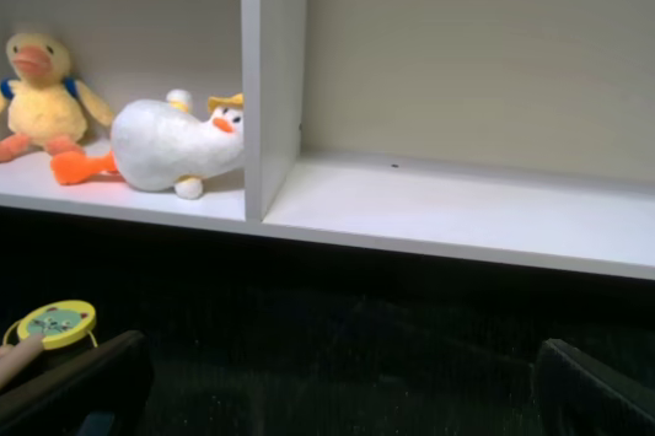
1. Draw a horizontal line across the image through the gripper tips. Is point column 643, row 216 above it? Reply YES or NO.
YES.
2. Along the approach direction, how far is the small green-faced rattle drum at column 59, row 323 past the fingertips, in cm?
About 12.3 cm, forward only.
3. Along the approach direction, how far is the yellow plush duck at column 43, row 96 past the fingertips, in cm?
About 29.7 cm, forward only.
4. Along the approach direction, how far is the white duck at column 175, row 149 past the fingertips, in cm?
About 21.2 cm, forward only.
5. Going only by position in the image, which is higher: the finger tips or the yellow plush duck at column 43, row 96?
The yellow plush duck at column 43, row 96 is higher in the image.
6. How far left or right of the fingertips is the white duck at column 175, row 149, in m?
0.145 m to the left.
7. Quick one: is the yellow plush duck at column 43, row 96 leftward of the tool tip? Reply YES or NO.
YES
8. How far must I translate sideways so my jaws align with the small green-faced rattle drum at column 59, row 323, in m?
Around 0.222 m to the left.
